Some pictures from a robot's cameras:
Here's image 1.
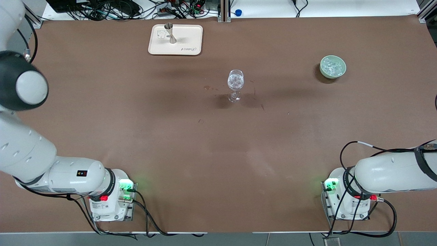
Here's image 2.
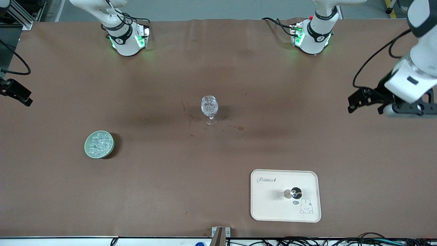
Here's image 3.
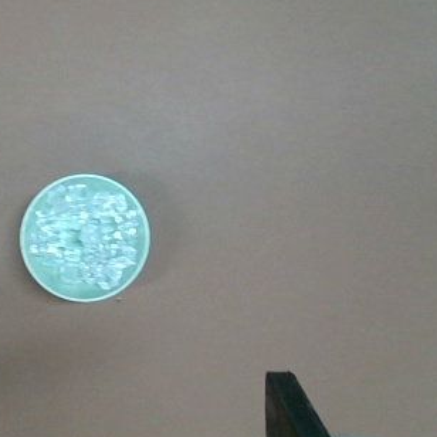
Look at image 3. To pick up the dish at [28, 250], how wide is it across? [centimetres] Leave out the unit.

13.8

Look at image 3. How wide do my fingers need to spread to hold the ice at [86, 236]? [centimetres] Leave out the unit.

11.1

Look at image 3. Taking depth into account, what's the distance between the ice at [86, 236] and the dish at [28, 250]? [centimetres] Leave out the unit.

6.3

